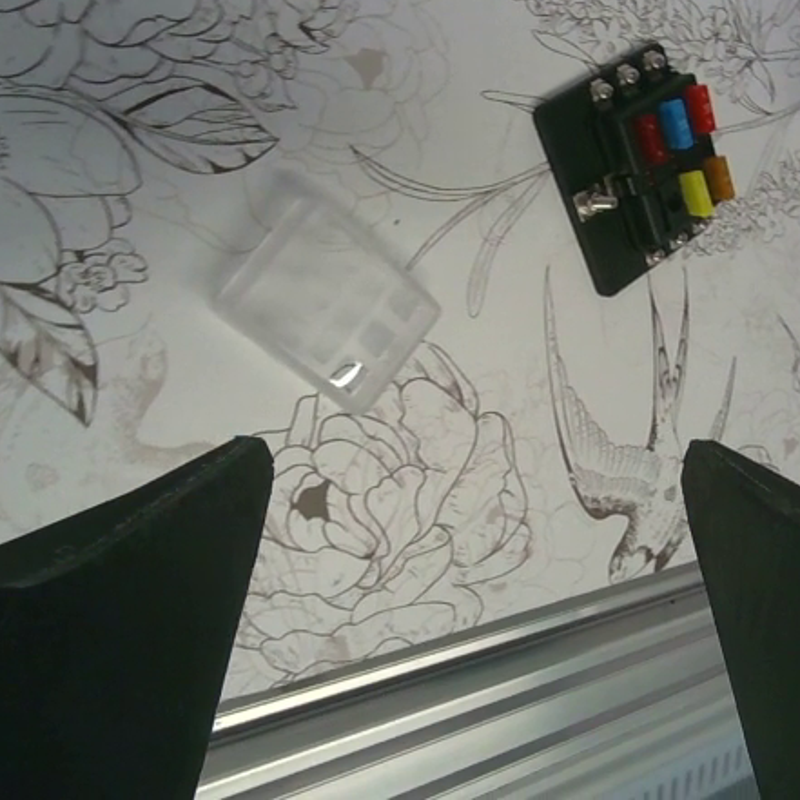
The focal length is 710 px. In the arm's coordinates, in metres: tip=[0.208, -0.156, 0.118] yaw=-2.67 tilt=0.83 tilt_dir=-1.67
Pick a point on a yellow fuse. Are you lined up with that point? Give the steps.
Yellow fuse: pixel (693, 187)
Spot straight below the gripper: (296, 360)
Offset right in the image ≈ 0.159 m
Offset up in the image ≈ 0.061 m
Image right, in the arm's axes = (cos(yaw), sin(yaw)) = (cos(-2.67), sin(-2.67)) = (-0.891, -0.454)
Image up, in the arm's axes = (-sin(yaw), cos(yaw)) = (0.454, -0.891)
Move = offset right × image right + offset up × image up = 0.159 × (-0.891, -0.454) + 0.061 × (0.454, -0.891) = (-0.114, -0.127) m
Target = tip + move = (0.208, -0.156) + (-0.114, -0.127) = (0.094, -0.283) m
Distance to move = √((-0.114)² + (-0.127)²) = 0.171 m
Lined up (within 0.02 m)? 0.171 ≥ 0.02, so no
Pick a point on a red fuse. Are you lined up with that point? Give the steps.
Red fuse: pixel (697, 100)
Spot straight below the gripper: (296, 360)
Offset right in the image ≈ 0.156 m
Offset up in the image ≈ 0.094 m
Image right, in the arm's axes = (cos(yaw), sin(yaw)) = (cos(-2.67), sin(-2.67)) = (-0.891, -0.454)
Image up, in the arm's axes = (-sin(yaw), cos(yaw)) = (0.454, -0.891)
Move = offset right × image right + offset up × image up = 0.156 × (-0.891, -0.454) + 0.094 × (0.454, -0.891) = (-0.096, -0.155) m
Target = tip + move = (0.208, -0.156) + (-0.096, -0.155) = (0.112, -0.311) m
Distance to move = √((-0.096)² + (-0.155)²) = 0.182 m
Lined up (within 0.02 m)? 0.182 ≥ 0.02, so no
